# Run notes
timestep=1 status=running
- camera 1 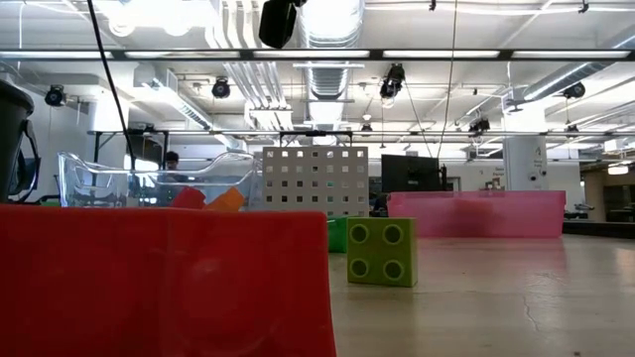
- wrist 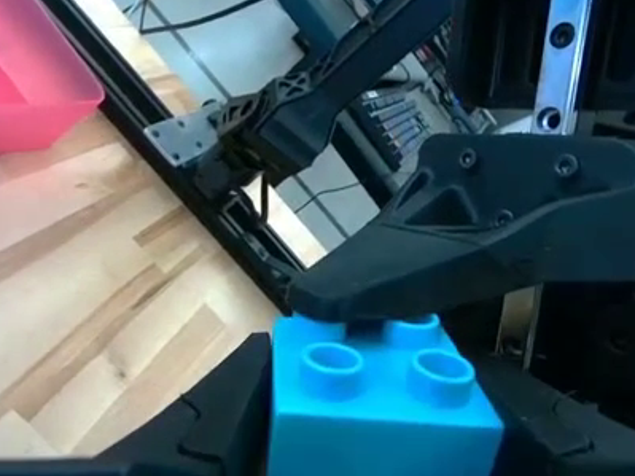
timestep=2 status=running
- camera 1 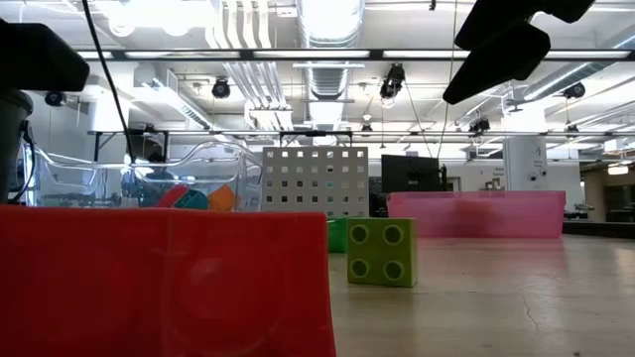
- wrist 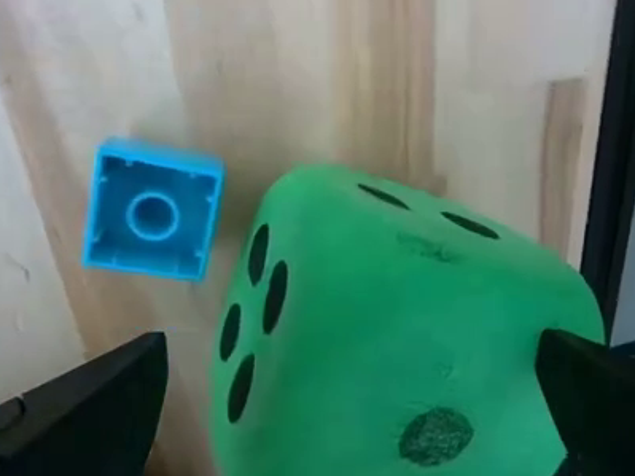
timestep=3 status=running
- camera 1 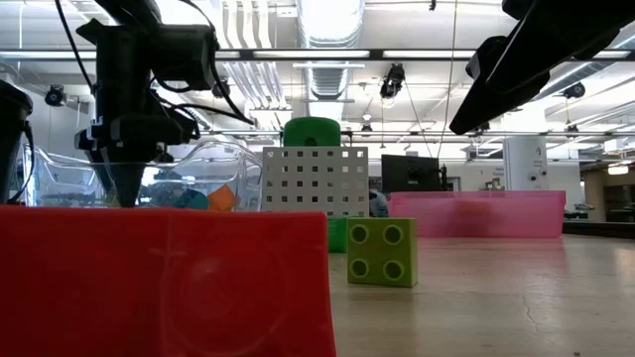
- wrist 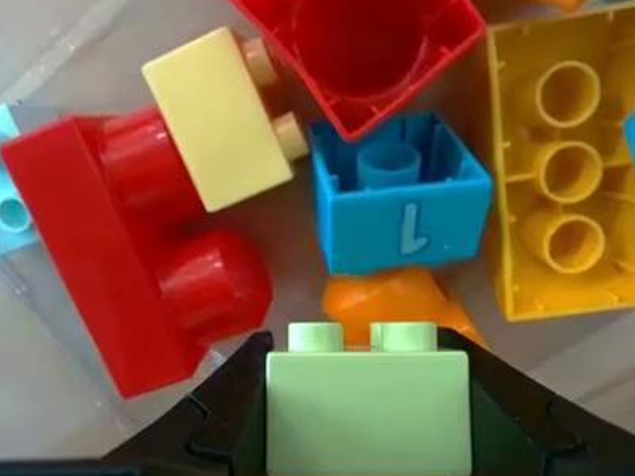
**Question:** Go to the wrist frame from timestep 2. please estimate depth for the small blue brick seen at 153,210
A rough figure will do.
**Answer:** 133 millimeters.

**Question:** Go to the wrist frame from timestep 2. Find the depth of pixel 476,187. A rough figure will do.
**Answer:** 179 millimeters.

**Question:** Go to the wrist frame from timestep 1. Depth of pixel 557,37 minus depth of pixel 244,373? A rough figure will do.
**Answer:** 51 millimeters.

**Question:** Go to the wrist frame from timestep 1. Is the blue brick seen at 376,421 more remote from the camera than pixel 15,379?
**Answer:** No.

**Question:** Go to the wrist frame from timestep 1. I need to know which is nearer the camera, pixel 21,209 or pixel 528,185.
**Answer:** Pixel 528,185.

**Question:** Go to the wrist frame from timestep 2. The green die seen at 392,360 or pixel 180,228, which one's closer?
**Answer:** The green die seen at 392,360.

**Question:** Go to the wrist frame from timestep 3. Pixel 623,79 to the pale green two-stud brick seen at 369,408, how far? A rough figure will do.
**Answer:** 89 millimeters.

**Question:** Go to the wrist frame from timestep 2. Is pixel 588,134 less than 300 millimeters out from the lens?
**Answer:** Yes.

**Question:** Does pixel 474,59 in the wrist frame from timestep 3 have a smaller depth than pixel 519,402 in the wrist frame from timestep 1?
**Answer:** No.

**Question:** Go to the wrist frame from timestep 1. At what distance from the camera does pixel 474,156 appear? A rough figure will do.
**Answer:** 133 millimeters.

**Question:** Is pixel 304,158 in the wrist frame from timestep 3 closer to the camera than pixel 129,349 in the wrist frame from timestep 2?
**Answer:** No.

